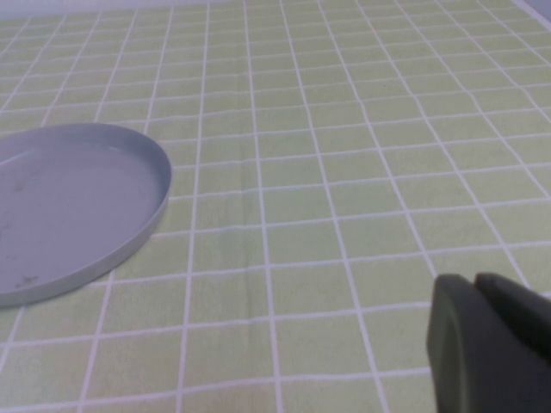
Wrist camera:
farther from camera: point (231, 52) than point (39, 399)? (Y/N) Y.
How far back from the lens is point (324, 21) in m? Approx. 0.605 m.
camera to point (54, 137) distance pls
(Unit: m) Approx. 0.414 m.
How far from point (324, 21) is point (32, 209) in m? Approx. 0.400 m.
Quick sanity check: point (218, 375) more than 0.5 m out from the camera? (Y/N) N.
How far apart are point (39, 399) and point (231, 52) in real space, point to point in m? Approx. 0.402 m.
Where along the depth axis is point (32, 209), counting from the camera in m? Approx. 0.360 m.
